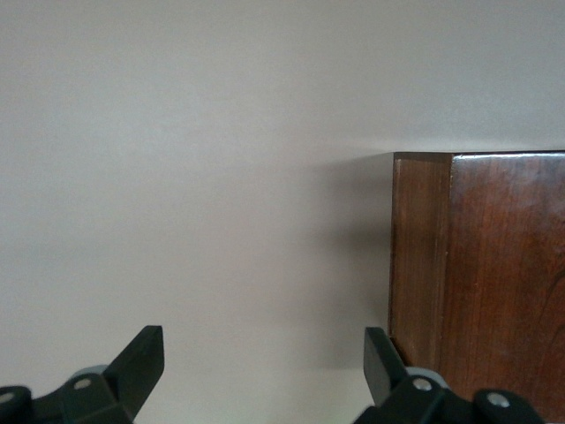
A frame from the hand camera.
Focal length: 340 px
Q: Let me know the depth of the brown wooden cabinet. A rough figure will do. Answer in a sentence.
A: The brown wooden cabinet sits about 40 cm away.
